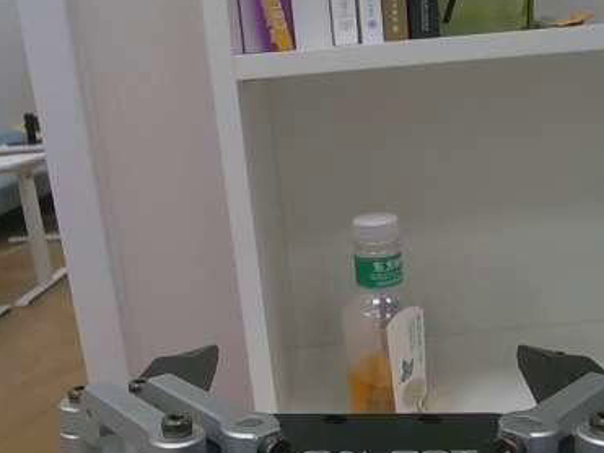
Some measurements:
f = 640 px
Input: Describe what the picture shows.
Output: A robot gripper faces a white shelf unit holding a clear plastic bottle with a green label and some orange contents, with a row of books on the shelf above and a white-legged table in the background at left.
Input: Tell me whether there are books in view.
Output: Yes, several books stand near the top of the picture.
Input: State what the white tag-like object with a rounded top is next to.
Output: It is next to the clear plastic bottle, partly in front of it.
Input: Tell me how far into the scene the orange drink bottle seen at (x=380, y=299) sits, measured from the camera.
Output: 21.2 inches
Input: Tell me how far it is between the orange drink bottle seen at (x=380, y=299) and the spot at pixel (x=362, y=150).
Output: 9.3 inches
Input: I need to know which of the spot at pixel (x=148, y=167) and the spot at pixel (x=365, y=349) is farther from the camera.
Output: The spot at pixel (x=148, y=167)
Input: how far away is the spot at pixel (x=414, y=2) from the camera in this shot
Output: 19.8 inches
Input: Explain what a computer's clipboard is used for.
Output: It temporarily holds copied or cut content so that it can be pasted elsewhere.
